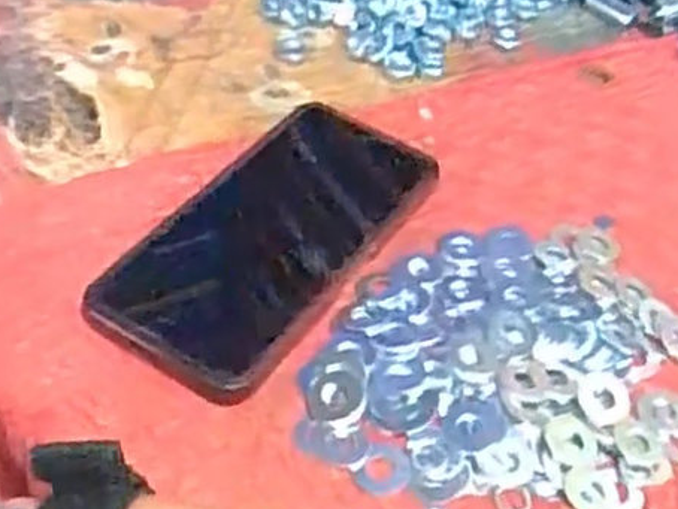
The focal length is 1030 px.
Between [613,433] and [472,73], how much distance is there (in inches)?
9.22

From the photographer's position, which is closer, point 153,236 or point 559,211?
point 153,236

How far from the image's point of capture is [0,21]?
0.543 metres

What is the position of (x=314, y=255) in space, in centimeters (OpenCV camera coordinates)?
(-1.0, 0.1, 43.7)

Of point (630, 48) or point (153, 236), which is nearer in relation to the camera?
point (153, 236)

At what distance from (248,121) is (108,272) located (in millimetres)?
125

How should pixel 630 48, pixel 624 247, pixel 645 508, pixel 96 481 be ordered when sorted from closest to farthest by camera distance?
pixel 96 481 < pixel 645 508 < pixel 624 247 < pixel 630 48

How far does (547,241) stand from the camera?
471 mm

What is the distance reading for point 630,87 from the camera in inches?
22.01

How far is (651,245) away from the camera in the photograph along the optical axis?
481 millimetres

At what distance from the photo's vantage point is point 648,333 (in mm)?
442

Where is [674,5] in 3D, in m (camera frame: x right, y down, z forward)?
(0.204, -0.152, 0.617)

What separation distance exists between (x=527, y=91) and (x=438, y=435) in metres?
0.229

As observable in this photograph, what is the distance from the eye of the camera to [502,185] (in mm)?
488

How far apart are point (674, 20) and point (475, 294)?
10.50 inches

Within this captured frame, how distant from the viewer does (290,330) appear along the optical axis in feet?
1.357

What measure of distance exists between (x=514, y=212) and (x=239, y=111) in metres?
0.147

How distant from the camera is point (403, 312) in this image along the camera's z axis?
432 mm

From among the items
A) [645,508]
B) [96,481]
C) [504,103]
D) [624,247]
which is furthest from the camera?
[504,103]

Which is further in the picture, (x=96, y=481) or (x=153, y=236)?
(x=153, y=236)

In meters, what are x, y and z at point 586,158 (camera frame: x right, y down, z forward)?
(0.123, -0.048, 0.509)

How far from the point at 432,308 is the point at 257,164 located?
105mm

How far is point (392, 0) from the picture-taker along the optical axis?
57.8 cm
